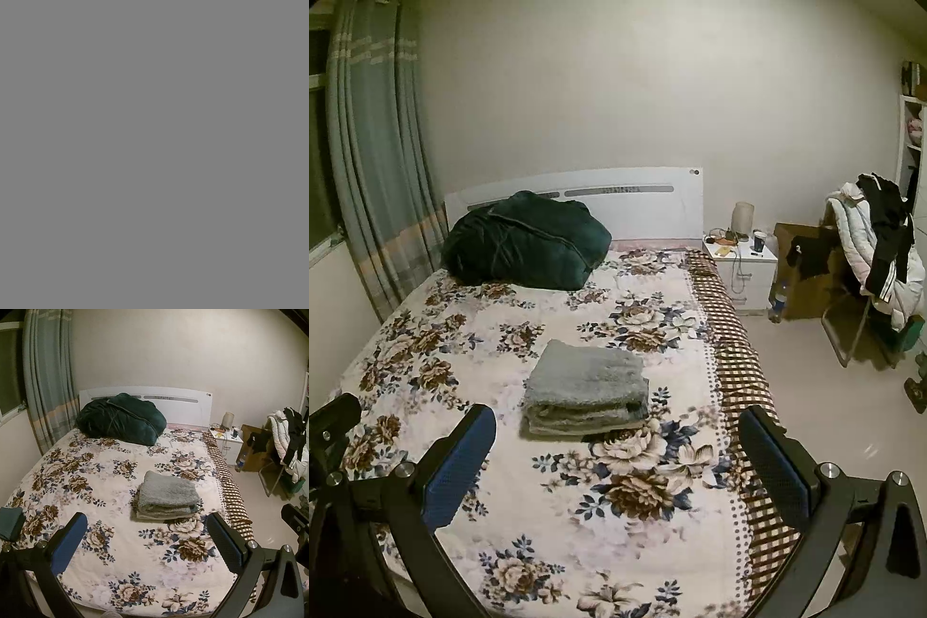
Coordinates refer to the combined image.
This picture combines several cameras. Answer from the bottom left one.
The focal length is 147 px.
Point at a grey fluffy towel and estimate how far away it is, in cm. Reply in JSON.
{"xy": [166, 497], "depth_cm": 80.7}
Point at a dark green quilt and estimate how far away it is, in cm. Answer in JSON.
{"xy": [121, 419], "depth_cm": 142.4}
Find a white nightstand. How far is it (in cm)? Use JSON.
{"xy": [228, 445], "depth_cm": 176.7}
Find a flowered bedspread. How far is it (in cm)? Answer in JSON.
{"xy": [102, 480], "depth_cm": 101.3}
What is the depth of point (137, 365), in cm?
151.9
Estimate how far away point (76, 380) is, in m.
1.620
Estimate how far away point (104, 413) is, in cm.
141.1
